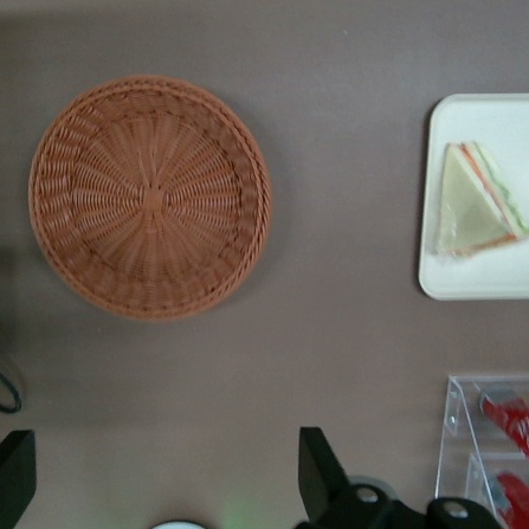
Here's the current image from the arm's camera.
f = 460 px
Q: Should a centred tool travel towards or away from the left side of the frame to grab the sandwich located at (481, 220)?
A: away from
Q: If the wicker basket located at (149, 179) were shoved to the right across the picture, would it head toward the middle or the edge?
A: the middle
